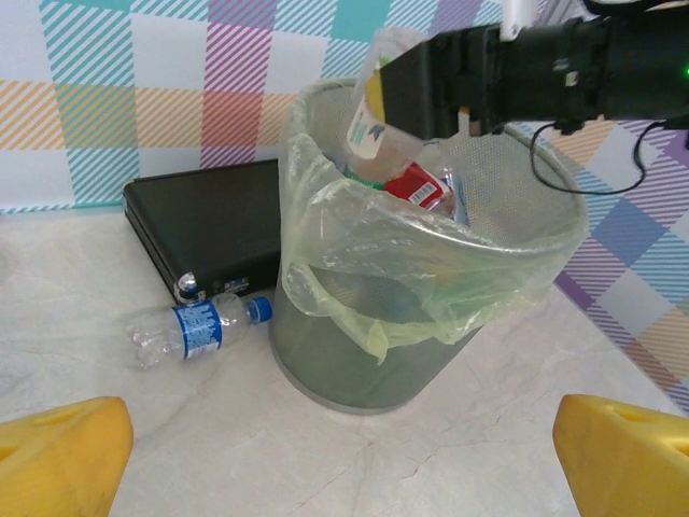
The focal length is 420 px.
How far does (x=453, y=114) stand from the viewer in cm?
27.2

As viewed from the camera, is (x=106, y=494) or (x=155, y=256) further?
(x=155, y=256)

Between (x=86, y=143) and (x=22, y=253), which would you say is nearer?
(x=22, y=253)

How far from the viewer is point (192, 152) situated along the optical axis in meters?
0.63

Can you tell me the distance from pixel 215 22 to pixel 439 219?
43.5cm

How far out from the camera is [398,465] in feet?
1.46

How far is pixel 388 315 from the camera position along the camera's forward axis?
12.58 inches

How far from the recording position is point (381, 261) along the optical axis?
0.28 metres

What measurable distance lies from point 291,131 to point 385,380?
0.25 m

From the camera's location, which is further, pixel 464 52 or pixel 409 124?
pixel 409 124

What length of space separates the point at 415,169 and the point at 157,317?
30.4 cm

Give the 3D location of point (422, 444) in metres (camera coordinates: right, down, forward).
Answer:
(0.094, 0.205, 0.468)

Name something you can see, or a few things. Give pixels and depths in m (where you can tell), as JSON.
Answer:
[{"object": "clear plastic bottle", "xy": [367, 138]}, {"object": "bin", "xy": [431, 334], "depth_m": 0.327}]

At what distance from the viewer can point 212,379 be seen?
458mm

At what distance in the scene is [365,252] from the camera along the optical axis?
0.28 meters

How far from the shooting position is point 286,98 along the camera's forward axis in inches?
25.45

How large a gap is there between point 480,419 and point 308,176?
38.9 cm

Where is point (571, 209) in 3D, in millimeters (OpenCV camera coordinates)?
(214, -46, 386)
